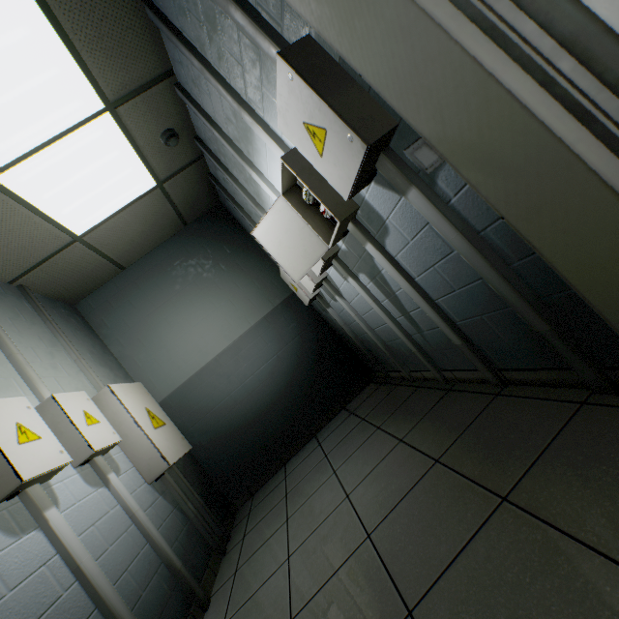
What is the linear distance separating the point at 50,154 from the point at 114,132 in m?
0.50

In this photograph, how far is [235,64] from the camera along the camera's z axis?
1.75 meters

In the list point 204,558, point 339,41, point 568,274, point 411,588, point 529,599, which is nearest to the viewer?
point 568,274

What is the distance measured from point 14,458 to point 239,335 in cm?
266

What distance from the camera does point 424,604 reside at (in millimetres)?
1014

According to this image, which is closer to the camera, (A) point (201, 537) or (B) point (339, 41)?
(B) point (339, 41)

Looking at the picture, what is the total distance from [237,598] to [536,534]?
1.90 meters

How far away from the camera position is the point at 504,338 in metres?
1.50

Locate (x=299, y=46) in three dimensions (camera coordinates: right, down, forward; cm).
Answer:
(-4, -100, 117)

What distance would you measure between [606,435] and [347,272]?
1.69 meters

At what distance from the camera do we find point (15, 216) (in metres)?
2.56

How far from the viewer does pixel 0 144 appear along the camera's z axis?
82.7 inches

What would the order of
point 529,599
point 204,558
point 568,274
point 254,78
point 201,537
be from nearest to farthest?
point 568,274, point 529,599, point 254,78, point 204,558, point 201,537

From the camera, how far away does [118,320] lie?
4027 millimetres

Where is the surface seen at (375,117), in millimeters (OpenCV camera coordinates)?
(244, -706, 1139)

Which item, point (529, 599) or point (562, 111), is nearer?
point (562, 111)

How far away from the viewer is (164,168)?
3260 millimetres

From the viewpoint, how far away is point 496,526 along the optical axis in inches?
41.6

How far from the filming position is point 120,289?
4.11 meters

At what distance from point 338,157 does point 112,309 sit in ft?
12.8

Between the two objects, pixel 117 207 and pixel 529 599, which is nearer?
pixel 529 599

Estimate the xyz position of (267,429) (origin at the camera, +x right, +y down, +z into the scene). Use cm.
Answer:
(-53, 152, 392)

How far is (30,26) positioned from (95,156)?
0.95 metres
